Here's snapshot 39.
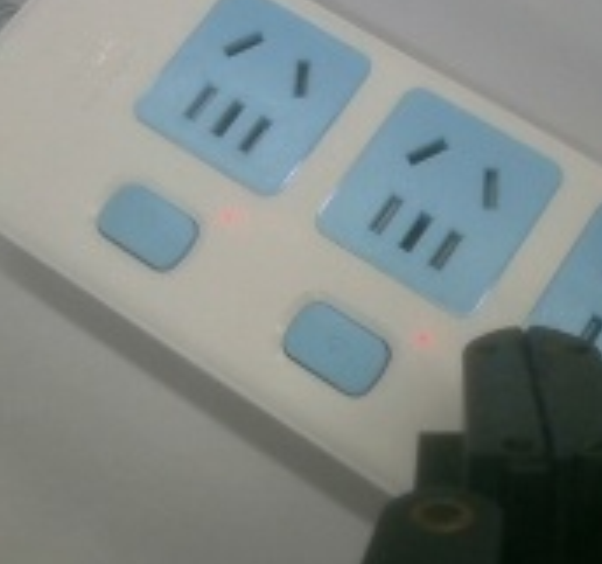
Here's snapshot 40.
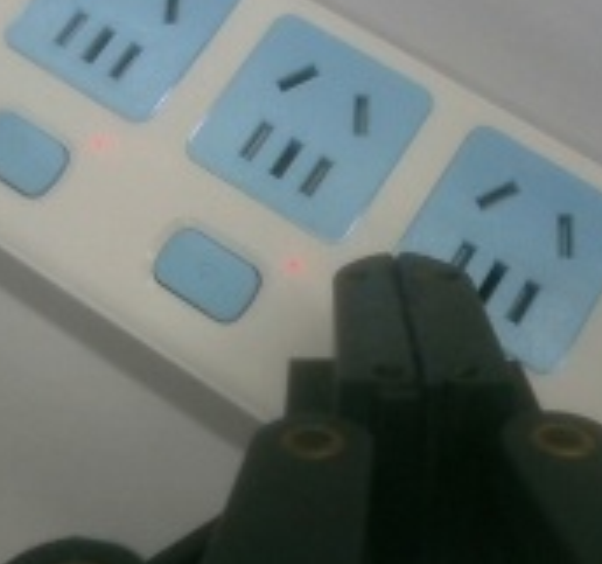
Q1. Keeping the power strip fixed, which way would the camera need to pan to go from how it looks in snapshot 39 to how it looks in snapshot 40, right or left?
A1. Right.

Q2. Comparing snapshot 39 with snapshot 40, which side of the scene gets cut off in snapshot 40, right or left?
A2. Left.

